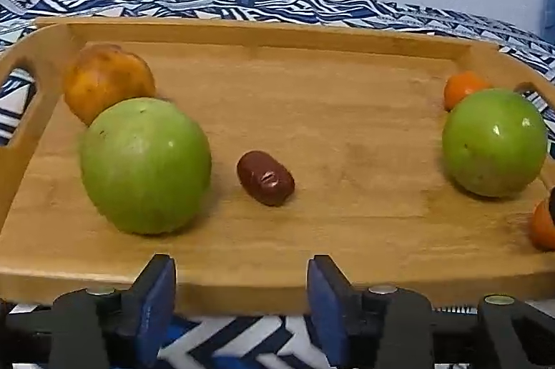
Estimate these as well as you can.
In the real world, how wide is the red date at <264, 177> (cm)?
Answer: 2.1 cm
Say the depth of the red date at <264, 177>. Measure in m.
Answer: 0.252 m
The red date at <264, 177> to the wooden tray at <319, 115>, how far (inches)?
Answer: 3.7 in
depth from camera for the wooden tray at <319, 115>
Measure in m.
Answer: 0.331 m
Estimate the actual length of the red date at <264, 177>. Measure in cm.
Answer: 3.1 cm
